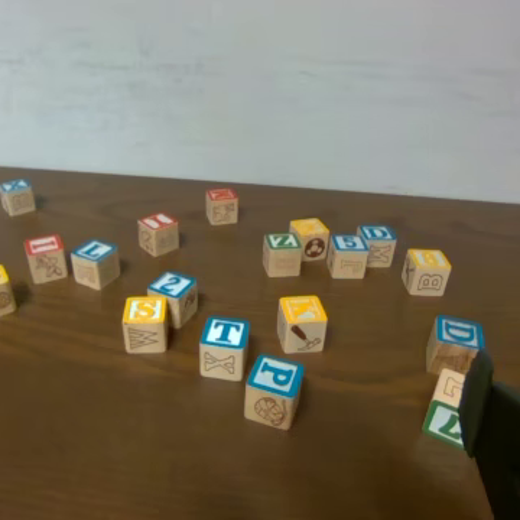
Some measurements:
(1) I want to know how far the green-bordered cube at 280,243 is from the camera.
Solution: 422 mm
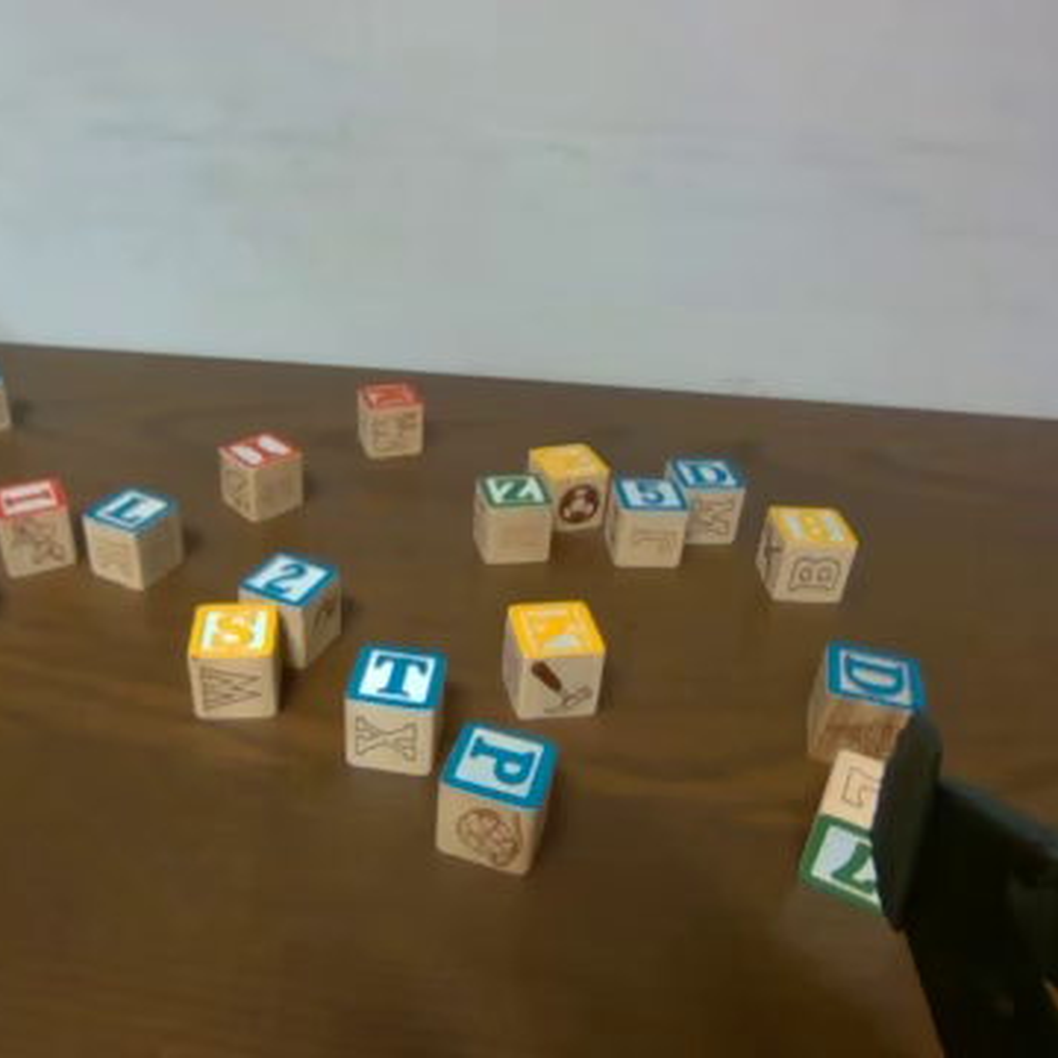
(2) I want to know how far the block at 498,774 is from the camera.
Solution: 281 mm
